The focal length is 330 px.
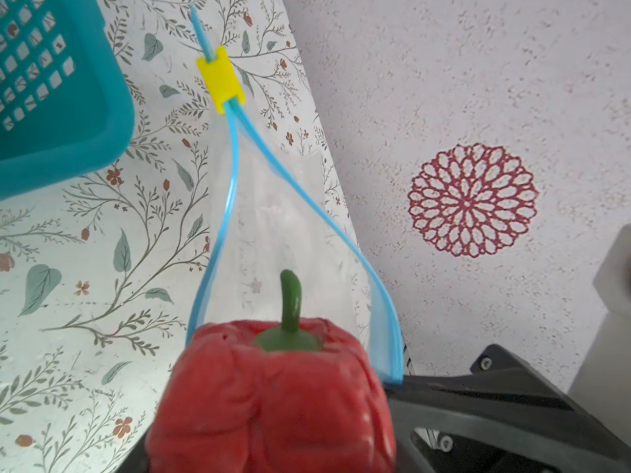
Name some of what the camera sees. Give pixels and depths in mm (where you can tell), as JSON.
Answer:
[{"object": "red pepper", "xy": [271, 426], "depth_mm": 65}, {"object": "yellow slider", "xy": [220, 78]}]

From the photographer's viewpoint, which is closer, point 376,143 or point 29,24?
point 29,24

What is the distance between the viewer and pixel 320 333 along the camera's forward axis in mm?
89

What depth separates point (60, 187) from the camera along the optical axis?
214 mm

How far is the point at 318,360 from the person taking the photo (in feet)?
0.239

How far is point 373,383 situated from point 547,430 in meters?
0.088

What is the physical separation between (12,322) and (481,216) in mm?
585

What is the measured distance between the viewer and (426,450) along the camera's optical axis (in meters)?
0.145

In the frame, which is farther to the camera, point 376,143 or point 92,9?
point 376,143

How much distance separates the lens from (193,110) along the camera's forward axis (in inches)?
12.87

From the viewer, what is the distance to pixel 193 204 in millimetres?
309

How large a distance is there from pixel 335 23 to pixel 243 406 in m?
0.594

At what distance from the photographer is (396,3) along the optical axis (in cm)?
50.1

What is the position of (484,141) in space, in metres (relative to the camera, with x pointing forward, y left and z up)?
(0.517, -0.237, 0.128)

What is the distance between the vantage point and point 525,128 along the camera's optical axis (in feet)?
1.610

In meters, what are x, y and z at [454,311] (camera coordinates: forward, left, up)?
(0.629, -0.241, -0.127)

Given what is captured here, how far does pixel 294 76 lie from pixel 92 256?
38.6 cm

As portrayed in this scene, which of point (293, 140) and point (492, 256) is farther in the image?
point (492, 256)
